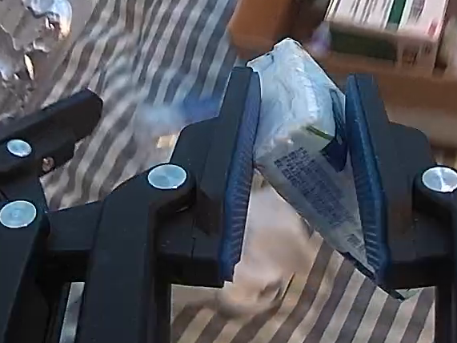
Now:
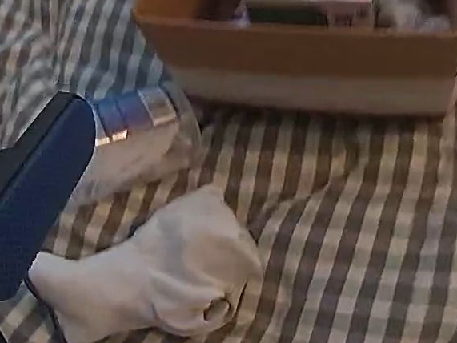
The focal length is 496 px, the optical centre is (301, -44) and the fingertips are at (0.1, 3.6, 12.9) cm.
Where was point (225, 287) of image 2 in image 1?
[280, 273]
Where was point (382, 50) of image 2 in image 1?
[438, 87]
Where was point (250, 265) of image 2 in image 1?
[302, 257]
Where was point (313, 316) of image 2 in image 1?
[348, 306]
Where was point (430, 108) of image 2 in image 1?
out of view
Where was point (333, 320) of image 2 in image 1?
[365, 312]
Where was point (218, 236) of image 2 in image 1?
[282, 229]
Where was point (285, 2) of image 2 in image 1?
[363, 31]
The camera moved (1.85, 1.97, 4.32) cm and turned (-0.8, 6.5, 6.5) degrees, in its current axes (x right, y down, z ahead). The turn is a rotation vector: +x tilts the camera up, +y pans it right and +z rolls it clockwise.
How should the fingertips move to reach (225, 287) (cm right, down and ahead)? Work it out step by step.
In image 1: (280, 273)
Lens distortion: too large to triangulate
Estimated depth ≈ 20.6 cm
Right of the camera ≈ -3.8 cm
Down from the camera ≈ 16.6 cm
From the fingertips = (right, down, depth) - fingertips = (-3.8, 16.6, 20.6) - (0.1, 3.6, 12.9) = (-3.9, 13.0, 7.7) cm
Between the fingers? no
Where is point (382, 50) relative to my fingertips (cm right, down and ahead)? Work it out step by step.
In image 1: (438, 87)
Lens distortion: too large to triangulate
Estimated depth ≈ 24.4 cm
Right of the camera = (x - centre x) * depth / focal length = (382 - 301) * 24.4 / 496 = 4.0 cm
Down from the camera = (y - centre y) * depth / focal length = (50 - (-44)) * 24.4 / 496 = 4.6 cm
From the fingertips = (right, down, depth) - fingertips = (4.0, 4.6, 24.4) - (0.1, 3.6, 12.9) = (3.9, 1.0, 11.5) cm
Between the fingers? no
